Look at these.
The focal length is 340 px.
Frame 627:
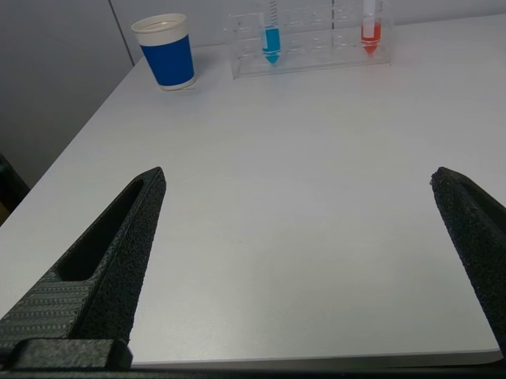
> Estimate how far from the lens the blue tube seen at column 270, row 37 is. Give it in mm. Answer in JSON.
{"estimate_mm": 490}
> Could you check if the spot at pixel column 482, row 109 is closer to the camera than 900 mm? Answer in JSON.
{"estimate": true}
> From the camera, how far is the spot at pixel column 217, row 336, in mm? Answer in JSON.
{"estimate_mm": 225}
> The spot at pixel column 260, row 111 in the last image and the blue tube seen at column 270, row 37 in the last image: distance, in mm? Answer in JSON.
{"estimate_mm": 136}
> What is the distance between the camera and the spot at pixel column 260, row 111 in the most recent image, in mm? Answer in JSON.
{"estimate_mm": 433}
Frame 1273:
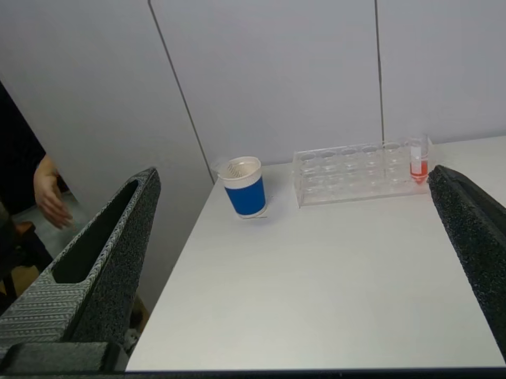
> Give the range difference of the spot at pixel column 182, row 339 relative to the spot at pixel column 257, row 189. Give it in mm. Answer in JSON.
{"estimate_mm": -154}
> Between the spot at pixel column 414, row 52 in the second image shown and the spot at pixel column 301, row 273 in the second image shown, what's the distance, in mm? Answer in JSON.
{"estimate_mm": 444}
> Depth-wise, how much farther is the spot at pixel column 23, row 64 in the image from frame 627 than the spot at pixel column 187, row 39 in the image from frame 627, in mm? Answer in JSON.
{"estimate_mm": 240}
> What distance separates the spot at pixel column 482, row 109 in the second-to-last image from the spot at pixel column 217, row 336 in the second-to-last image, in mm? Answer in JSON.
{"estimate_mm": 367}
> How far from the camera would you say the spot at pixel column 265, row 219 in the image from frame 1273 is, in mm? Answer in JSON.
{"estimate_mm": 614}
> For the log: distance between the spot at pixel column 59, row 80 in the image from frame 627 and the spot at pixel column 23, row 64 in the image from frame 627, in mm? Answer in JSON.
{"estimate_mm": 71}
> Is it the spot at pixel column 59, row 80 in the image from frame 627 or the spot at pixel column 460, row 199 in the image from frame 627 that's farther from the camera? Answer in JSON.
{"estimate": "spot at pixel column 59, row 80 in the image from frame 627"}
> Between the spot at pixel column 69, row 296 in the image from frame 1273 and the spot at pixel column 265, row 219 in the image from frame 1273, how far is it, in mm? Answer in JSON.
{"estimate_mm": 546}
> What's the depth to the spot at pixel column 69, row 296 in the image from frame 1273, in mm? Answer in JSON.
{"estimate_mm": 73}
